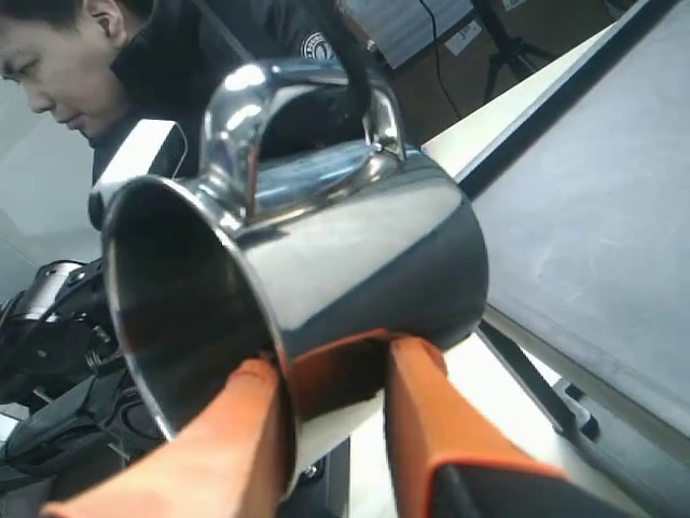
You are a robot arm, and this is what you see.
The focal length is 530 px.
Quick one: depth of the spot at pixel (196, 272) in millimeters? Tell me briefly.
156mm.
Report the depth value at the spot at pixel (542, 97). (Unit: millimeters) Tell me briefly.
Its depth is about 265mm.
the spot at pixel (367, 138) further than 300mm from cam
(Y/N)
N
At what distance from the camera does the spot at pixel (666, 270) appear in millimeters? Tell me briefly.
Maybe 170mm.
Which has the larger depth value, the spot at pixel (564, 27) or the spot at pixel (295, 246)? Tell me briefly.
The spot at pixel (564, 27) is the more distant one.
